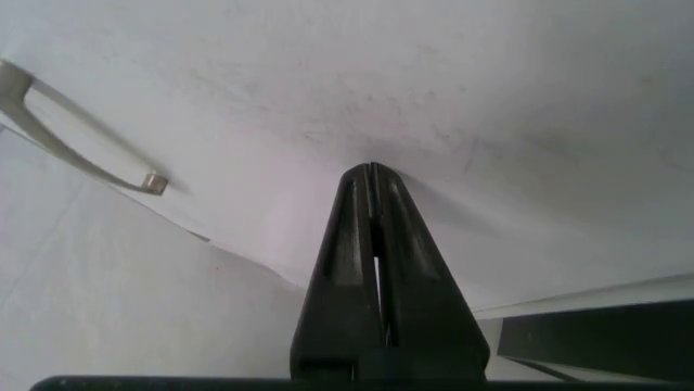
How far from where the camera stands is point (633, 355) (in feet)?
1.406

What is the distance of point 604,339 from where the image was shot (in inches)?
19.32

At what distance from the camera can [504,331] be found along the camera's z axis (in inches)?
32.37

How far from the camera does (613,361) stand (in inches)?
18.23

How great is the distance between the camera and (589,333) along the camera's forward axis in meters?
0.528

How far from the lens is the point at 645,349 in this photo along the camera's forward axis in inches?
16.22

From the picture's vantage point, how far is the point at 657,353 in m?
0.395
